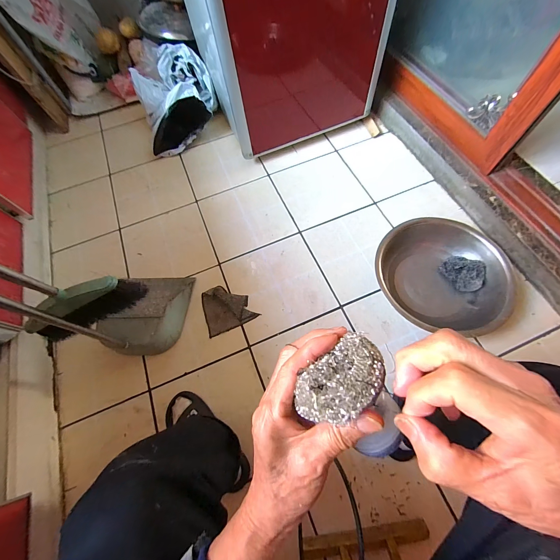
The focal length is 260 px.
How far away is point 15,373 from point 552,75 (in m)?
1.503

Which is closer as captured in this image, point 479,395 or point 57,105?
point 479,395

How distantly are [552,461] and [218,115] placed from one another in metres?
1.373

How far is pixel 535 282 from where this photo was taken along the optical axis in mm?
798

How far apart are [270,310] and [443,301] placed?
1.716ft

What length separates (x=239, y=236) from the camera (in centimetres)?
94.1

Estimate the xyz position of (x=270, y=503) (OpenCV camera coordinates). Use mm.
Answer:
(-7, 167, 199)

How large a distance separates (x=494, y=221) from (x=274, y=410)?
98.3 cm

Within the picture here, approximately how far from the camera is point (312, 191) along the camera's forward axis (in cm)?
100.1

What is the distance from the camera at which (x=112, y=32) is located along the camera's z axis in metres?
1.133

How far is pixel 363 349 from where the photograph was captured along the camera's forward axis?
20.5 centimetres

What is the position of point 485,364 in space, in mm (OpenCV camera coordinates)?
(120, 49, 155)

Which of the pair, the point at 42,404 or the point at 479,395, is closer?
the point at 479,395

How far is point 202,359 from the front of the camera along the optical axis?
2.601ft

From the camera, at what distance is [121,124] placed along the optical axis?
1166mm

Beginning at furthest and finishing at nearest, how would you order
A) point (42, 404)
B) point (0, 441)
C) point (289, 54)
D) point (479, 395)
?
point (289, 54) → point (42, 404) → point (0, 441) → point (479, 395)

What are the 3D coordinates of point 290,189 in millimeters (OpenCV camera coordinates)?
(41, -343, 1007)

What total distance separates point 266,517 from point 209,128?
1.296 metres

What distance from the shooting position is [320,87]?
118.5 centimetres

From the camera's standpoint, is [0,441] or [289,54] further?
[289,54]

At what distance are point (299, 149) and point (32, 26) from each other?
3.485 ft

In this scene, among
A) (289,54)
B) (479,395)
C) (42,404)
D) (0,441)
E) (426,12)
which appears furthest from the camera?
(289,54)

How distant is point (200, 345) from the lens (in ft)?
2.636
